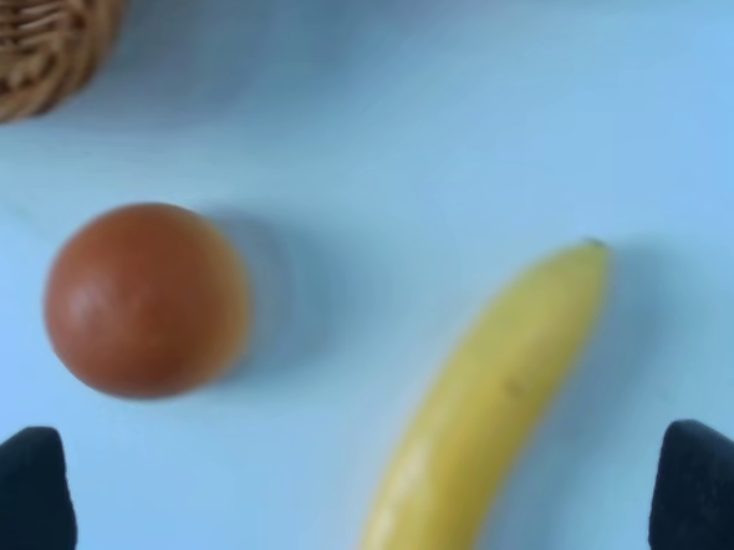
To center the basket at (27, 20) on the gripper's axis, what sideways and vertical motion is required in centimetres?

left: 11.1 centimeters, up: 4.4 centimeters

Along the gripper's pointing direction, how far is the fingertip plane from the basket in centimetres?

19.7 centimeters

